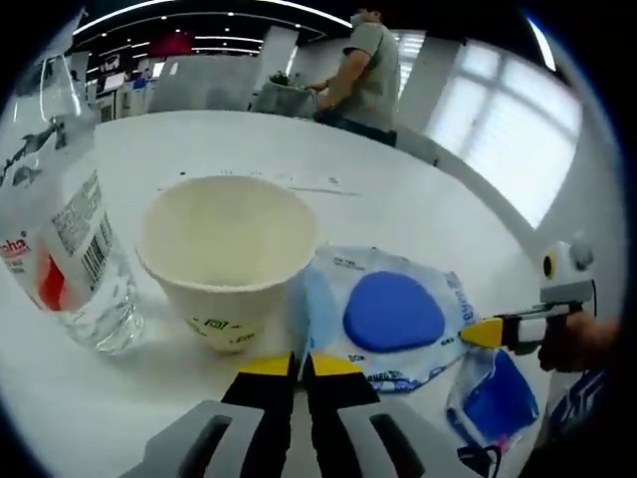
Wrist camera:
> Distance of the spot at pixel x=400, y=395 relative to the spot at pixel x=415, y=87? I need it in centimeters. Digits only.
365.3
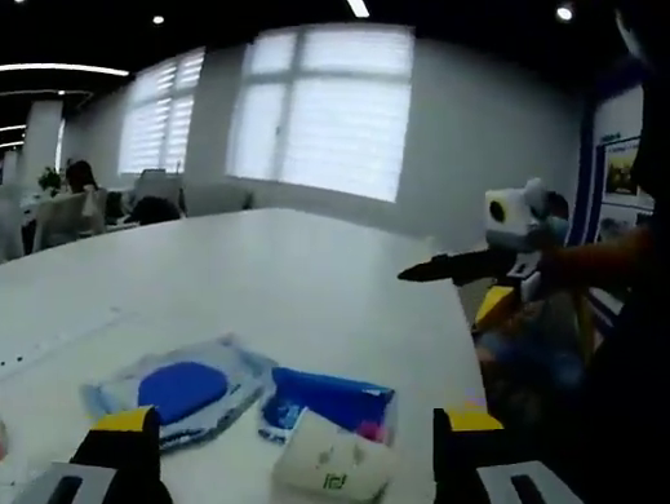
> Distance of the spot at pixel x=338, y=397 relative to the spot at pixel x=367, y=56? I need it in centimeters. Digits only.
245.0
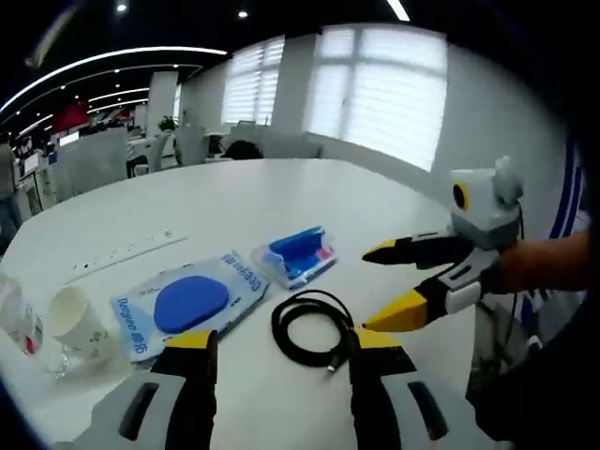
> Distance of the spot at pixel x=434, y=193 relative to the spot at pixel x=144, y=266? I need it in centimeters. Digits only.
231.9
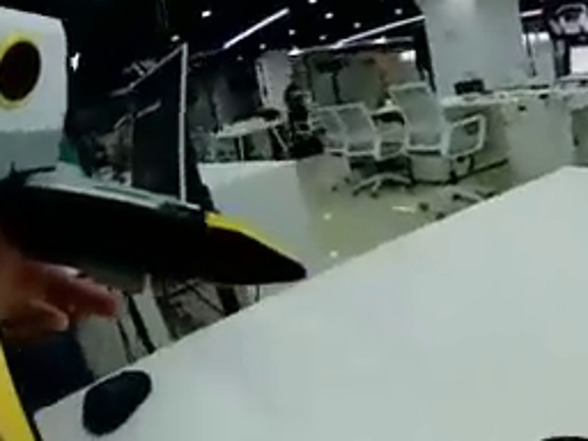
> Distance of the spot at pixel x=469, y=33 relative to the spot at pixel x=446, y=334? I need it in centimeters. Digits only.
542.8
